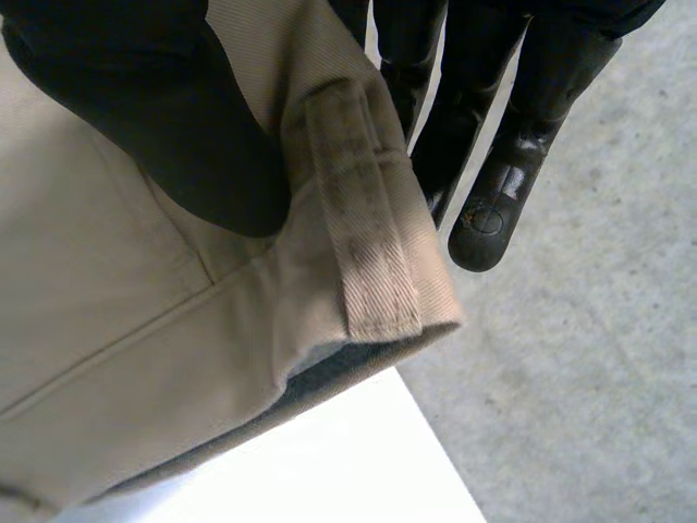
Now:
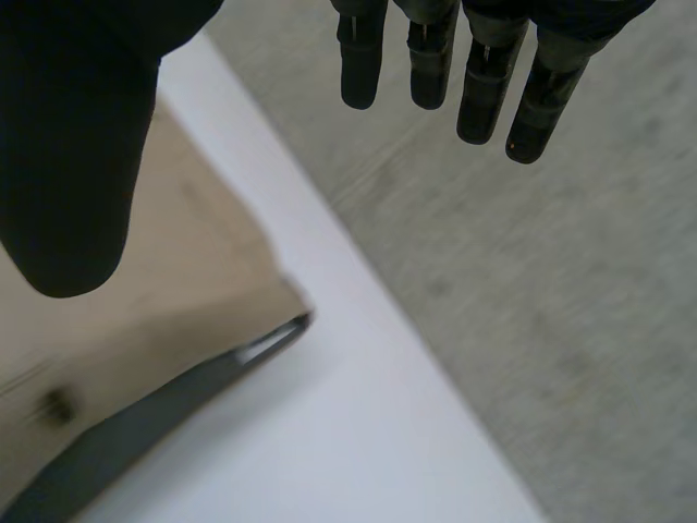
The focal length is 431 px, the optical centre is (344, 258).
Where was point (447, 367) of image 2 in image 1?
[404, 372]
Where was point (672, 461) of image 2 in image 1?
[589, 466]
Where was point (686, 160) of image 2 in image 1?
[620, 207]
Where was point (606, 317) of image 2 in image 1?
[544, 338]
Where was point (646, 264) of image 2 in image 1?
[581, 294]
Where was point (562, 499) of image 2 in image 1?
[496, 495]
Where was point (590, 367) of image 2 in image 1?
[528, 381]
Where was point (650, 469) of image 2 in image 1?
[571, 471]
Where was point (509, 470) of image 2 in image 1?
[452, 467]
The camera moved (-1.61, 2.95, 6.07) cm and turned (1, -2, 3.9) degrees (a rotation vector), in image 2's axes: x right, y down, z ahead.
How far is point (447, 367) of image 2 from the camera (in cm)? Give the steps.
Same point in image 1: (404, 372)
Lens distortion: small
With the camera's turn undone = (404, 372) rotated by (-1, 2, -3.9) degrees = (428, 376)
Shift in x = 428 - 447 = -19 px
Pixels from centre = 428 - 344 = 84 px
Depth = (focal length · move right - pixels from centre · move ahead) / shift = (431 · (-1.61) - 84 · 6.07) / (-19) = (-693.91 - 509.88) / (-19) = -1203.79 / (-19) = 63.4 cm
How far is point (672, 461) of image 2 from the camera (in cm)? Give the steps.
Same point in image 1: (589, 466)
Lens distortion: small
With the camera's turn undone = (589, 466) rotated by (-1, 2, -3.9) degrees = (626, 462)
Shift in x = 626 - 672 = -46 px
Pixels from centre = 626 - 344 = 282 px
Depth = (focal length · move right - pixels from centre · move ahead) / shift = (431 · (-1.61) - 282 · 6.07) / (-46) = (-693.91 - 1711.74) / (-46) = -2405.65 / (-46) = 52.3 cm
